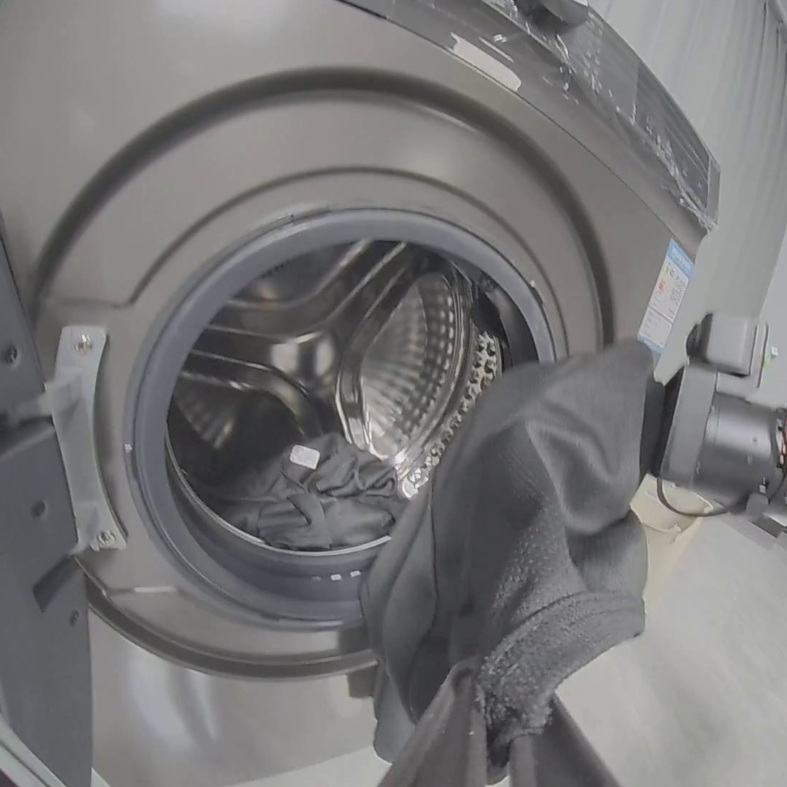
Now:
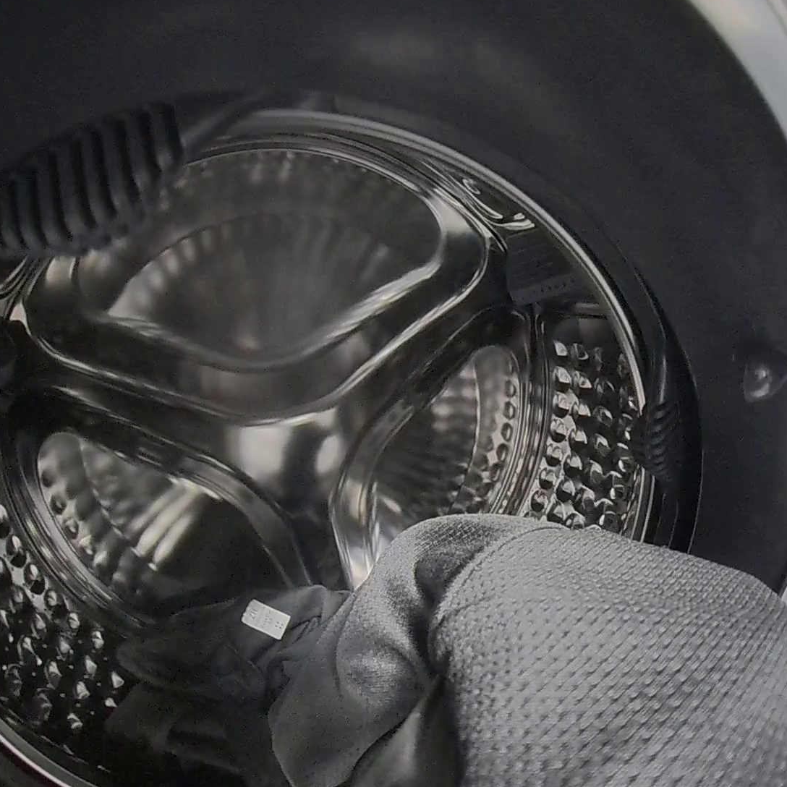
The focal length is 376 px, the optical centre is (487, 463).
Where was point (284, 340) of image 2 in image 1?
[290, 291]
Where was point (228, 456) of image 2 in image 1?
[270, 363]
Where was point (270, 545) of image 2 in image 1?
[298, 419]
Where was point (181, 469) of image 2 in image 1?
[241, 378]
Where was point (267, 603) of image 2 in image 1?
[305, 446]
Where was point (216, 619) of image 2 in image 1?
[273, 462]
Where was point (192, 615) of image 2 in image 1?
[255, 466]
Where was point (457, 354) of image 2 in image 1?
[406, 282]
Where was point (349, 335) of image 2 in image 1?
[333, 282]
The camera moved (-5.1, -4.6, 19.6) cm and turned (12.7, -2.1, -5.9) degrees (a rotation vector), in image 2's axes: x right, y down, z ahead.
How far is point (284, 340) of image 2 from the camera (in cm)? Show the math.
Match in image 1: (290, 291)
Lens distortion: too large to triangulate
Estimated depth ≈ 24.8 cm
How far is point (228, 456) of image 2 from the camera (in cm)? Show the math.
Match in image 1: (270, 363)
Lens distortion: too large to triangulate
Estimated depth ≈ 24.9 cm
